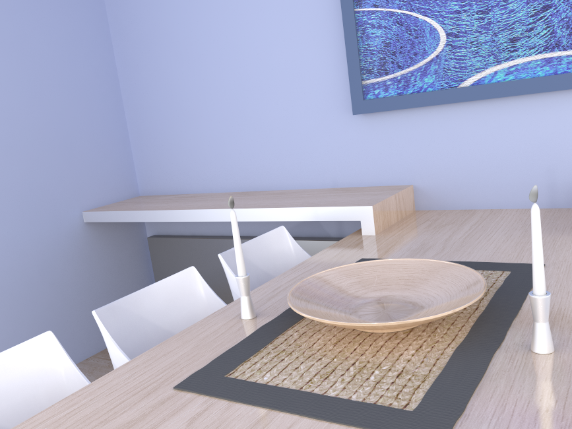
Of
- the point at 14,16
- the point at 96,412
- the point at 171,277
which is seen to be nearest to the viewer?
the point at 96,412

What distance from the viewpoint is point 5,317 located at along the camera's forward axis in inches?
116

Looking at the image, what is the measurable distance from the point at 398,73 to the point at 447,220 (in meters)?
0.68

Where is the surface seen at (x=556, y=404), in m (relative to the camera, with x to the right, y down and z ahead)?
(0.47, 0.33, 1.02)

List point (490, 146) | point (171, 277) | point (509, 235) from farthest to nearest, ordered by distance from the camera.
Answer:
point (490, 146) → point (509, 235) → point (171, 277)

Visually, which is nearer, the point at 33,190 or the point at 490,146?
the point at 490,146

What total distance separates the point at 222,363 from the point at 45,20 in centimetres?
258

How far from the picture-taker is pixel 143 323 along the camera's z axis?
1.84 metres

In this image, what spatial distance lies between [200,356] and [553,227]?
1.42m

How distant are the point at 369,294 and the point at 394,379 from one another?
1.50ft

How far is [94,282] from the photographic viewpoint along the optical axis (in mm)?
3428

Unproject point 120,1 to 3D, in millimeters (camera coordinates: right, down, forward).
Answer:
(-981, -1260, 3449)

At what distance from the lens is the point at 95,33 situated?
3.46 m

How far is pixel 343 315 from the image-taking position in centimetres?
150

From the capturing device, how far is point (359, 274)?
1.69 m

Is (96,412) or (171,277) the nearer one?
(96,412)

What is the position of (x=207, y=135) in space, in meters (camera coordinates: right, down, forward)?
(-0.45, -0.45, 3.33)

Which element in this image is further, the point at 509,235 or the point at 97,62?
the point at 97,62

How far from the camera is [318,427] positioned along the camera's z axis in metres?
1.04

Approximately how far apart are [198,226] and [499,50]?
1946mm

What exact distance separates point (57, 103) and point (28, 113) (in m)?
0.19

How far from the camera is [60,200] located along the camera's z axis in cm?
324

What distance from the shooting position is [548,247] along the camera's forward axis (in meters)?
1.92
